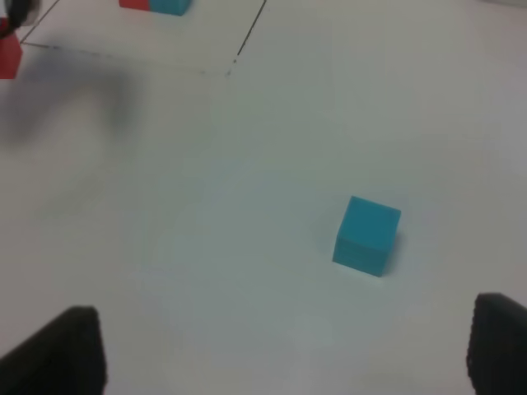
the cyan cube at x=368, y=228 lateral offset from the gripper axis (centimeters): right by 8.8
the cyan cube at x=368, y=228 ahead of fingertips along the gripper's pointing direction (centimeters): 25.9
